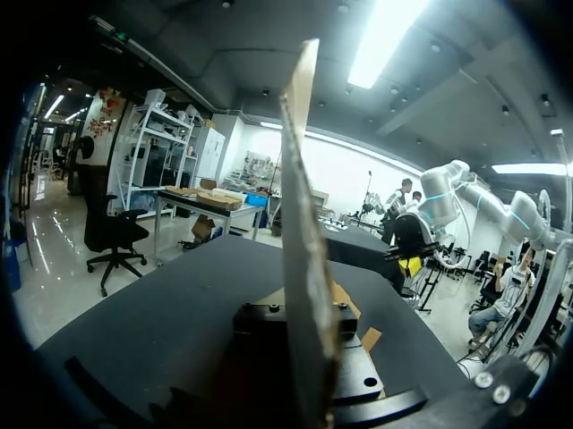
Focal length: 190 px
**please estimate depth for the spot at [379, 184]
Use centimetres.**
Maybe 477.2 cm.

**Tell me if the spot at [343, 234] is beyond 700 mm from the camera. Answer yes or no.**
yes

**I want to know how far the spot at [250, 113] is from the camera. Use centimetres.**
I'd say 410.3 cm.

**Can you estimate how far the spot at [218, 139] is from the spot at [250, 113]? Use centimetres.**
Estimated: 115.1 cm.

